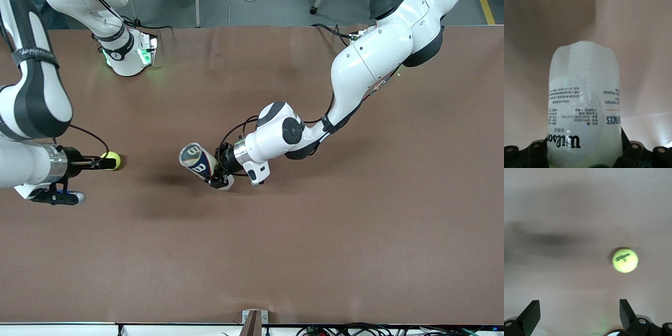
Distance from the claw tips to the can at (x=583, y=104) is estimated at 7.8 centimeters.
